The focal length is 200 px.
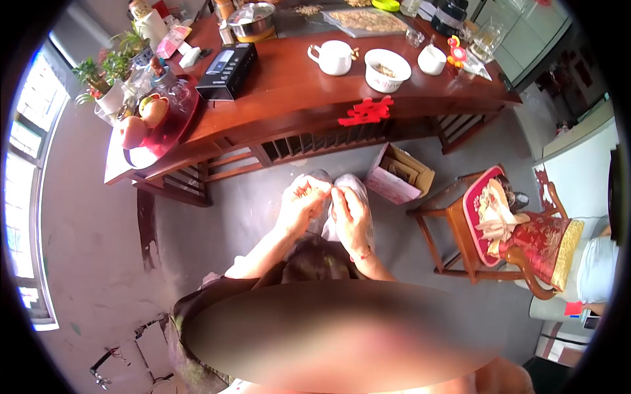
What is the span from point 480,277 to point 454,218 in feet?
1.021

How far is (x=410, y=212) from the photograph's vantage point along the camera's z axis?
1.070 meters

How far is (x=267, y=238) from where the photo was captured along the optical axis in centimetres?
36.8

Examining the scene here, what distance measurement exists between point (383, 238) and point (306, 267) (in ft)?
2.880

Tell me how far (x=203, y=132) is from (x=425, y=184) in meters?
0.916

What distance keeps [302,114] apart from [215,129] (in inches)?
10.32

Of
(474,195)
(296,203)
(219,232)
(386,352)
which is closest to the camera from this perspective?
(386,352)

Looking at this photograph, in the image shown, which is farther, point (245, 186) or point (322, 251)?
point (245, 186)

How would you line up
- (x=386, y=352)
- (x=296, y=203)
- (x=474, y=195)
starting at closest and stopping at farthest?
(x=386, y=352)
(x=296, y=203)
(x=474, y=195)

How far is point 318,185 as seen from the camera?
0.368 metres

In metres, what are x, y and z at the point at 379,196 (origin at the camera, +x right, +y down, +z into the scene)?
(0.390, 0.012, 1.208)

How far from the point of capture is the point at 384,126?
40.10 inches

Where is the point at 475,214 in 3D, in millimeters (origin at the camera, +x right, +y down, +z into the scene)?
(682, 85, 664)

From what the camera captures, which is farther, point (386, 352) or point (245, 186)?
point (245, 186)

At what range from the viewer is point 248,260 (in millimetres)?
375

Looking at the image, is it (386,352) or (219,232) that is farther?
(219,232)

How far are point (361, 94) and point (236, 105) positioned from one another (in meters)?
0.330

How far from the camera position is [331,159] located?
1.158m

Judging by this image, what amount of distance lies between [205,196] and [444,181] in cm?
153.9

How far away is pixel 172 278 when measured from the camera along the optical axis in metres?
0.963

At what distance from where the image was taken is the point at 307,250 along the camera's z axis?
0.414m

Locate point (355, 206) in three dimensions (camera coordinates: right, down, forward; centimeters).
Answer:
(7.0, 2.2, 35.1)

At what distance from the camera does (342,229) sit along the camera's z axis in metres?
0.352
